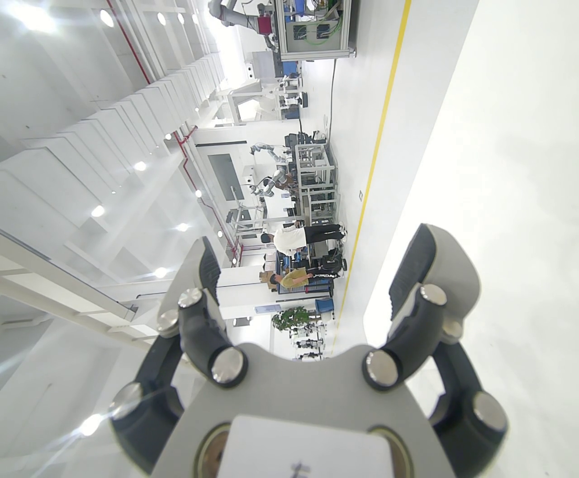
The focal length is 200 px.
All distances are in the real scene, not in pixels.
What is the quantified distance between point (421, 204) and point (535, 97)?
0.201 m

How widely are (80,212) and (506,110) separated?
4864mm

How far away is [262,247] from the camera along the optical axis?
7921 mm

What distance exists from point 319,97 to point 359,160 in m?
3.043

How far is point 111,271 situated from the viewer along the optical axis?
4520 mm

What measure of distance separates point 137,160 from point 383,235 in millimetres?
4840

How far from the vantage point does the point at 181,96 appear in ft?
16.728

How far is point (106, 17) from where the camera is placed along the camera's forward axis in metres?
4.048

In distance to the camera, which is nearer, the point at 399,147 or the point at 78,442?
the point at 399,147

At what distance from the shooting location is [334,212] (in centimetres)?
462.6

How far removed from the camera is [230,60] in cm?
649.0

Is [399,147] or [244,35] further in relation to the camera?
[244,35]

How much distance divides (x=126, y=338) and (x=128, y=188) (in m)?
3.625

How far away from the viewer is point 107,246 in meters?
4.051

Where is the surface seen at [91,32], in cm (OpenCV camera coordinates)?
(-413.6, -366.8, 381.7)

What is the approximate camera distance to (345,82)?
3050mm

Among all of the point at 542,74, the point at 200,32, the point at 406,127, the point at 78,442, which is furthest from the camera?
the point at 200,32

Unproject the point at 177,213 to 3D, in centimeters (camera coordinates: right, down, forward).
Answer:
(-394.5, -30.7, 611.9)

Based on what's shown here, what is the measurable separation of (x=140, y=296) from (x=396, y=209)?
21.974 feet

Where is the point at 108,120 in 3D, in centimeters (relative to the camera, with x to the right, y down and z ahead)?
(-345.1, -179.0, 351.0)

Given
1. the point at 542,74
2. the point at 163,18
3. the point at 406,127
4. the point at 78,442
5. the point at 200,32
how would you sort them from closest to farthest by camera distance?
1. the point at 542,74
2. the point at 406,127
3. the point at 78,442
4. the point at 163,18
5. the point at 200,32

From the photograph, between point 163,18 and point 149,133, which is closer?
point 149,133

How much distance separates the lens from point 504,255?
22.8 centimetres
